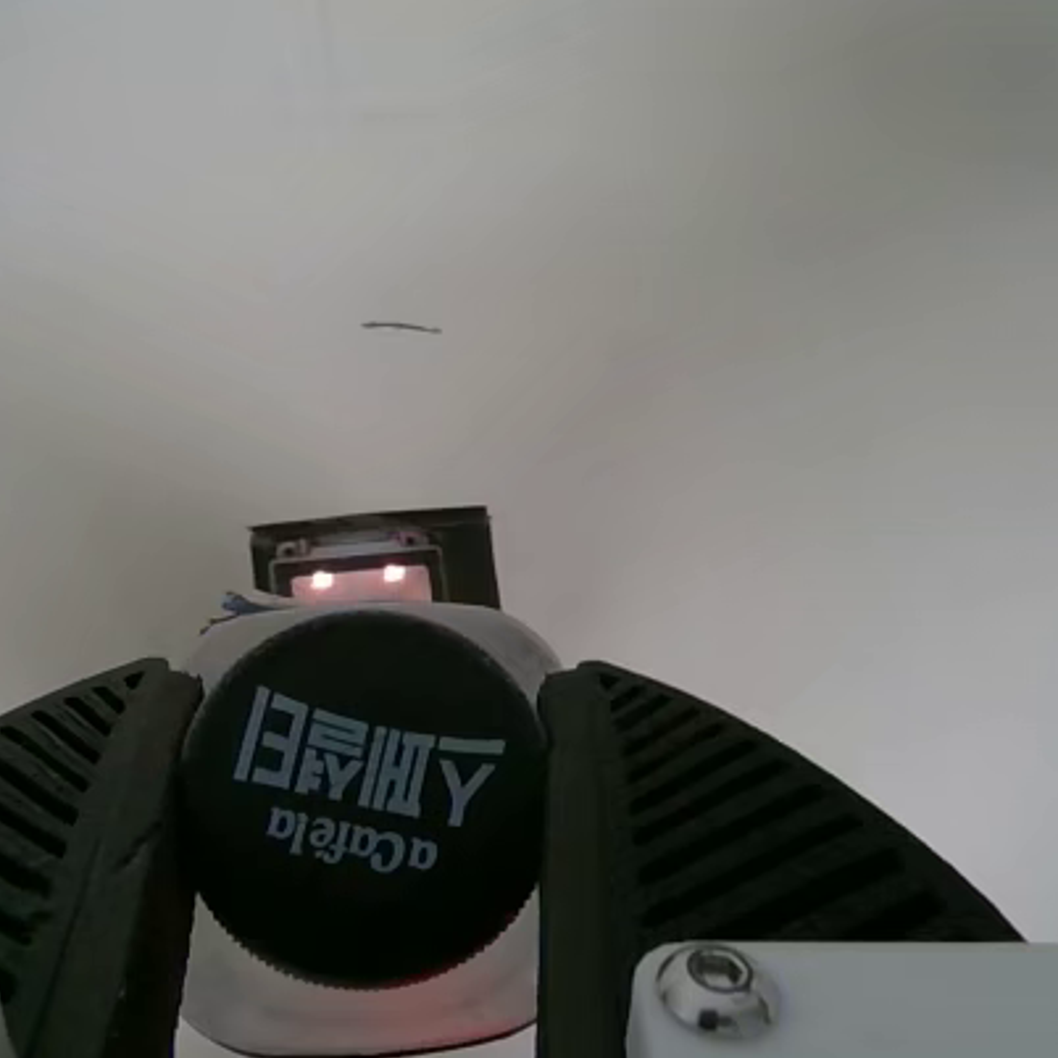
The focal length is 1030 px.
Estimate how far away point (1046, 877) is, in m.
0.330
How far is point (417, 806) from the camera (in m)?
0.107
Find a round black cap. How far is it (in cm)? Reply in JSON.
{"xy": [364, 754], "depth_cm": 10.8}
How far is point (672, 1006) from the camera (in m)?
0.067
